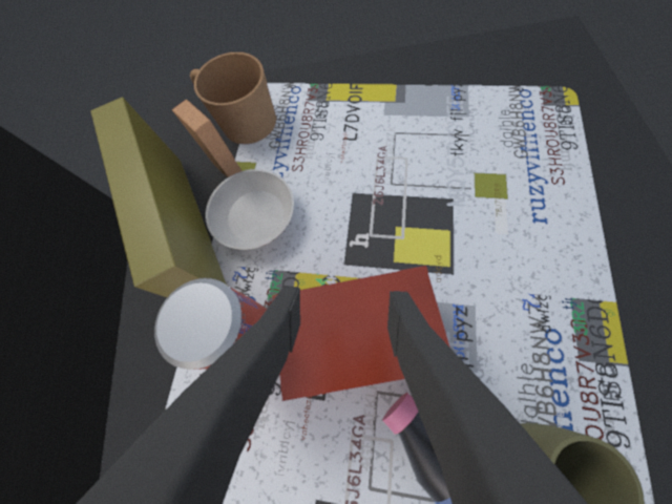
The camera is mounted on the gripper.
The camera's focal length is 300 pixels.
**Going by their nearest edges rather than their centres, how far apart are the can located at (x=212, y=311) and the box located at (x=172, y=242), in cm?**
roughly 3cm

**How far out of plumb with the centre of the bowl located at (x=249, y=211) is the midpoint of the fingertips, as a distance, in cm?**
roughly 17cm

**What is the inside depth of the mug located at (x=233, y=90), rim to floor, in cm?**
roughly 6cm

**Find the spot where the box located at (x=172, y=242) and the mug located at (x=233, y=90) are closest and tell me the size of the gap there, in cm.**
roughly 6cm

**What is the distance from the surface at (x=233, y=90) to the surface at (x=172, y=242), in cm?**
roughly 25cm

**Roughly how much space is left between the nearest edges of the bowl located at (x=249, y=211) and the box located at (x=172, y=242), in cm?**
roughly 1cm

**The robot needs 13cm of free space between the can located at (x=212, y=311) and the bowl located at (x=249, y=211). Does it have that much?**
no

